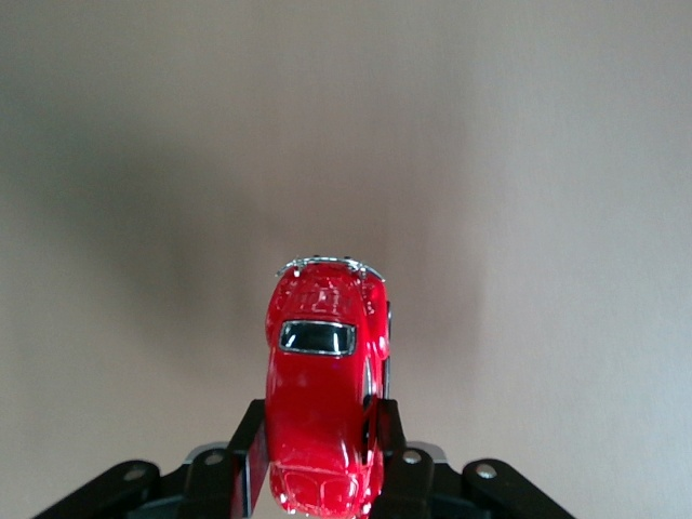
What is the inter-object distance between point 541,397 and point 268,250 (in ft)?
0.452

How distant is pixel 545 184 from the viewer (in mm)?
164

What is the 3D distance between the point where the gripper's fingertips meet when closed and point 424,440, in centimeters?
6.1

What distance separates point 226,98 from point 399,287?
0.110 m

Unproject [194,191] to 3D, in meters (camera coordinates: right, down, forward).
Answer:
(-0.071, -0.033, 0.191)

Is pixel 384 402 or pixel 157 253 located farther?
pixel 157 253

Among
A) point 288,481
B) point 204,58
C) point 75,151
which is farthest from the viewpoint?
point 75,151

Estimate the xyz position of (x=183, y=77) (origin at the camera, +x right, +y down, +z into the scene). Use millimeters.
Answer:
(-72, -81, 180)

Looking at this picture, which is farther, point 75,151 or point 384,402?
point 75,151

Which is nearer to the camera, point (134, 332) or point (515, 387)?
point (515, 387)

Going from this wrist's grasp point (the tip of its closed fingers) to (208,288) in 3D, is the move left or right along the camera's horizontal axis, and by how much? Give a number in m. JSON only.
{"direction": "left", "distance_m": 0.057}

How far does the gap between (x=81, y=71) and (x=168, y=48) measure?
4.5 cm

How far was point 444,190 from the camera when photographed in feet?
0.562

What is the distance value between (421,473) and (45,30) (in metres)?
0.235

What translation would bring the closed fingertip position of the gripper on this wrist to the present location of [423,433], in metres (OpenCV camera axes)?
(0.045, 0.018, 0.033)

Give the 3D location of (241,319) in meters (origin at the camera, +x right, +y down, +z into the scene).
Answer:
(-0.052, 0.027, 0.201)

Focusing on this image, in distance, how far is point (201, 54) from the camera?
0.176m

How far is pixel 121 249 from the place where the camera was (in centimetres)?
20.4

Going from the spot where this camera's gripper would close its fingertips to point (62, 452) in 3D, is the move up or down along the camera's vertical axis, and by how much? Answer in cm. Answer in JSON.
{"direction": "down", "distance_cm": 4.7}

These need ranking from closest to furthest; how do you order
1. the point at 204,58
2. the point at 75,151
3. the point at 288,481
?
the point at 288,481
the point at 204,58
the point at 75,151

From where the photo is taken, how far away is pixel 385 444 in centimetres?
12.6

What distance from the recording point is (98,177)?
0.649 ft

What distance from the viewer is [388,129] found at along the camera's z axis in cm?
17.0

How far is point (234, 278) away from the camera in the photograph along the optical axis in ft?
0.646

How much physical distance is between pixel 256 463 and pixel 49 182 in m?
0.171

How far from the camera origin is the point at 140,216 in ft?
0.652

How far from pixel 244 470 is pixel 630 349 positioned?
0.517ft
